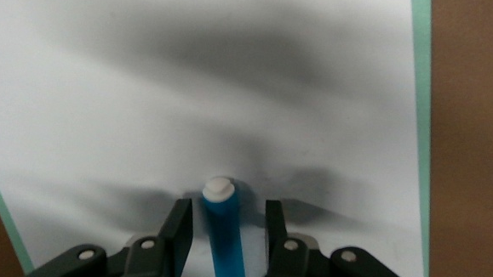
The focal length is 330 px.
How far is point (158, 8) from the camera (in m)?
0.139
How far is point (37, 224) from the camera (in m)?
0.174
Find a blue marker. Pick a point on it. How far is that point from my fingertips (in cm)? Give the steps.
Where the fingertips would meet: pixel (230, 220), depth: about 16.4 cm
Blue marker: pixel (220, 197), depth: about 14.9 cm
Ahead = object depth - fingertip depth = 14.9 - 16.4 = -1.5 cm
Right of the fingertips: about -0.3 cm
Down from the fingertips: about -1.6 cm
Straight-line distance = sqrt(ahead^2 + right^2 + down^2) = sqrt((-1.5)^2 + (-0.3)^2 + (-1.6)^2) = 2.2 cm
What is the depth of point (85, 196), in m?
0.168
